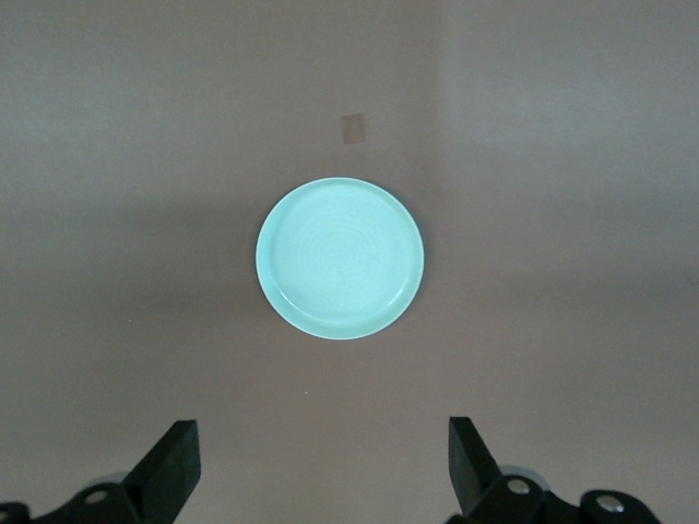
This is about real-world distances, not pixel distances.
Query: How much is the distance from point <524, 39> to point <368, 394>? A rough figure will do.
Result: I'd say 43 cm.
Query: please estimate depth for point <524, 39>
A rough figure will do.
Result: I'd say 42 cm.
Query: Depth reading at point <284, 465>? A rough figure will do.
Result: Maybe 56 cm.
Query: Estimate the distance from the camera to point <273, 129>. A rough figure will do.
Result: Point <273, 129> sits about 45 cm away.
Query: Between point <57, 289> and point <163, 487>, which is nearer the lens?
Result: It's point <163, 487>.
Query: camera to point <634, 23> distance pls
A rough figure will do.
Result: About 42 cm.
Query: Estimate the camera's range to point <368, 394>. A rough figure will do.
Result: The camera is 53 cm from point <368, 394>.
